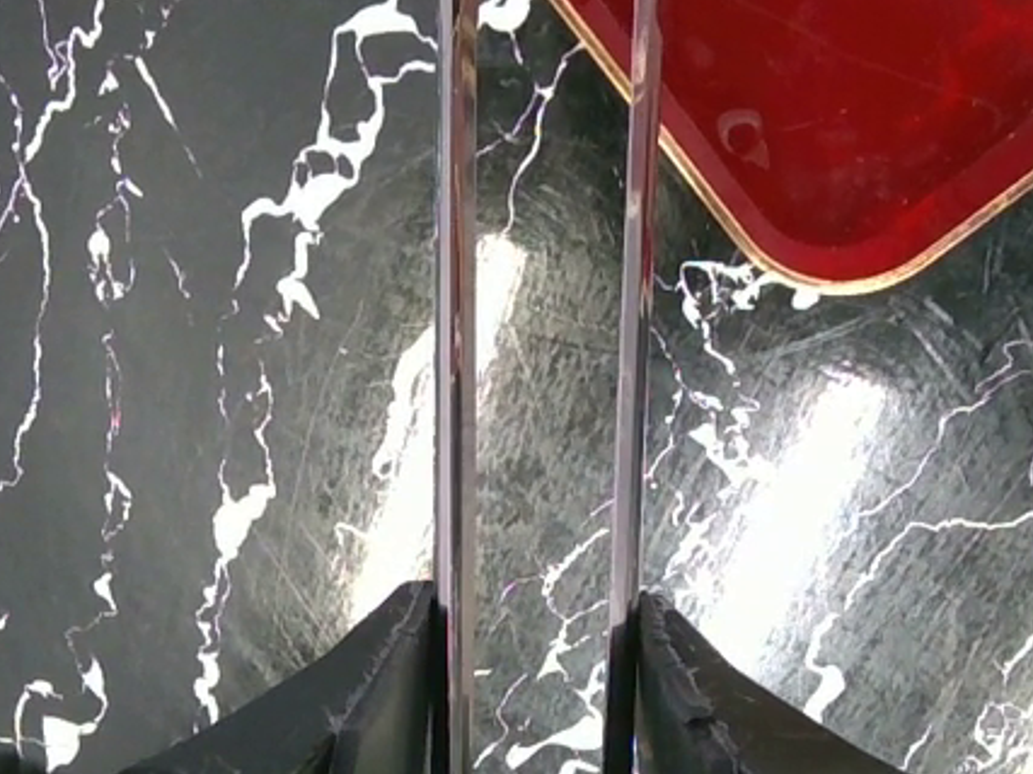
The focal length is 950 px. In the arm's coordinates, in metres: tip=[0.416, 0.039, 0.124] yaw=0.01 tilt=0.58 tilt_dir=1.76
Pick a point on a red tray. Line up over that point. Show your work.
Red tray: at (862, 49)
Spot straight below the gripper: (593, 445)
Error right in the image ≈ 0.060 m
Error up in the image ≈ 0.097 m
Image right, in the arm's axes = (cos(yaw), sin(yaw)) = (cos(0.01), sin(0.01)) = (1.000, 0.010)
Image up, in the arm's axes = (-sin(yaw), cos(yaw)) = (-0.010, 1.000)
Move = error right × image right + error up × image up = 0.060 × (1.000, 0.010) + 0.097 × (-0.010, 1.000) = (0.059, 0.098) m
Target = tip + move = (0.416, 0.039) + (0.059, 0.098) = (0.475, 0.137) m
Distance to move = √(0.059² + 0.098²) = 0.114 m
Lined up already (within 0.02 m)? 0.114 ≥ 0.02, so no
